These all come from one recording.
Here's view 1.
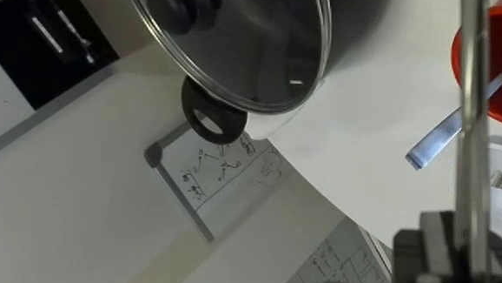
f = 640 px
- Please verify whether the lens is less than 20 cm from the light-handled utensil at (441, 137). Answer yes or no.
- No.
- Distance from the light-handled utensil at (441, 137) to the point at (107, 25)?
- 107 cm.
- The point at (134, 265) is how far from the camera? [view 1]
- 137 cm.
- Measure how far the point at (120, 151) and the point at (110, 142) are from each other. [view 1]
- 3 cm.
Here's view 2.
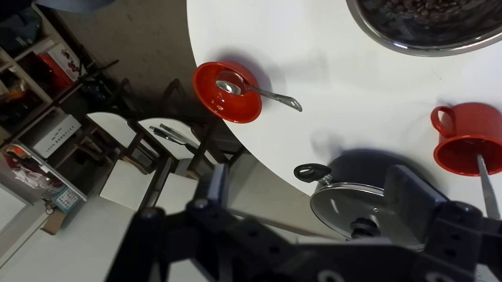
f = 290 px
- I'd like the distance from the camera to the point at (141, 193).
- 183 cm.
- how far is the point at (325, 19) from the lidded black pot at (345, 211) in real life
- 41 cm.
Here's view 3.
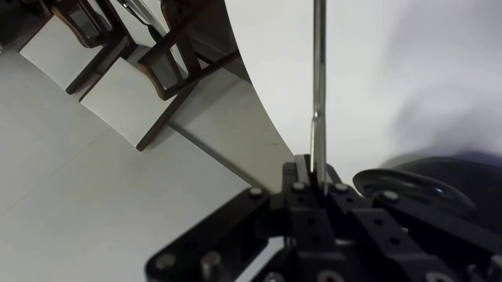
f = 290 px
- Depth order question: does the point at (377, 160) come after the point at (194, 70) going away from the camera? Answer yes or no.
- No.
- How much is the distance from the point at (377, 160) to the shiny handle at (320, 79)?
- 26 cm.
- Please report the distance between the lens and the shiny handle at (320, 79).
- 14 cm.
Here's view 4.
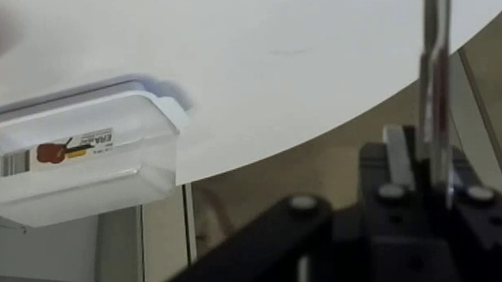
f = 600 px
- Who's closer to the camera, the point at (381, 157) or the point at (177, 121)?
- The point at (381, 157).
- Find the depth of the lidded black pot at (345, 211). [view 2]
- 65 cm.
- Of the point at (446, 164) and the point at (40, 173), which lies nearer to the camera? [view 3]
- The point at (446, 164).
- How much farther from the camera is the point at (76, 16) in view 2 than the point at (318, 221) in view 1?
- 24 cm.
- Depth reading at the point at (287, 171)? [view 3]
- 16 cm.
